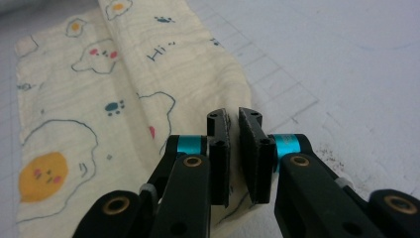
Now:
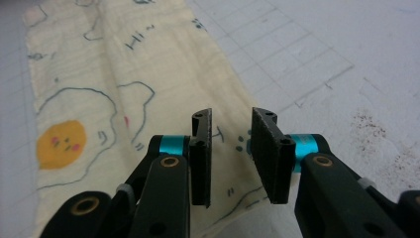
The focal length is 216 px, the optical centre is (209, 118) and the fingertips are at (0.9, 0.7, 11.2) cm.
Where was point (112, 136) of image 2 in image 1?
[92, 168]
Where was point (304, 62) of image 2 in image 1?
[274, 97]
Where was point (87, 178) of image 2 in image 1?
[66, 210]
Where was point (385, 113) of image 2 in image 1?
[344, 147]
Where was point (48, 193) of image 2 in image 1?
[26, 227]
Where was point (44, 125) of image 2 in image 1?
[28, 157]
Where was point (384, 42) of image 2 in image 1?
[347, 77]
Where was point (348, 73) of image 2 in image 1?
[313, 108]
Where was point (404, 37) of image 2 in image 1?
[364, 73]
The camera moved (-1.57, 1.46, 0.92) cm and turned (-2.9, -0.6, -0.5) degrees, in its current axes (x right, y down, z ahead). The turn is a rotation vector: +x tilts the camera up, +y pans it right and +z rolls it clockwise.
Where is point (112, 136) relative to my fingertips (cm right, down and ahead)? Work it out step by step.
Same point in image 1: (92, 168)
Lens distortion: small
Corrected for the turn = (92, 168) rotated by (2.9, 0.6, 0.5) degrees = (96, 155)
Parallax in y = 155 − 136 = 19 px
Pixels from centre = 155 − 118 = 37 px
Depth = (focal length × move down − pixels from centre × move ahead) ÷ parallax = (216 × 1.46 − 37 × 0.92) ÷ 19 = (315.36 − 34.04) ÷ 19 = 281.32 ÷ 19 = 14.8 cm
Right of the camera = (x − centre x) × depth ÷ focal length = (112 − 209) × 14.8 ÷ 216 = -6.6 cm
Down from the camera = (y − centre y) × depth ÷ focal length = (136 − 118) × 14.8 ÷ 216 = 1.2 cm
From the fingertips = (right, down, depth) − fingertips = (-6.6, 1.2, 14.8) − (0.9, 0.7, 11.2) = (-7.5, 0.5, 3.6) cm
Would closing now pinch that exact spot? no
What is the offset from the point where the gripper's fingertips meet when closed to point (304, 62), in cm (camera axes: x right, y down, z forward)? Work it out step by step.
Same point in image 1: (274, 97)
Lens distortion: small
Corrected for the turn = (274, 97) rotated by (2.9, 0.6, 0.5) degrees = (277, 86)
Parallax in x = 277 − 304 = -27 px
Pixels from centre = 277 − 209 = 68 px
Depth = (focal length × move right − pixels from centre × move ahead) ÷ parallax = (216 × (-1.57) − 68 × 0.92) ÷ (-27) = (-339.12 − 62.56) ÷ (-27) = -401.68 ÷ (-27) = 14.9 cm
Right of the camera = (x − centre x) × depth ÷ focal length = (304 − 209) × 14.9 ÷ 216 = 6.6 cm
Down from the camera = (y − centre y) × depth ÷ focal length = (62 − 118) × 14.9 ÷ 216 = -3.9 cm
From the fingertips = (right, down, depth) − fingertips = (6.6, -3.9, 14.9) − (0.9, 0.7, 11.2) = (5.7, -4.6, 3.7) cm
Would closing now pinch that exact spot? no
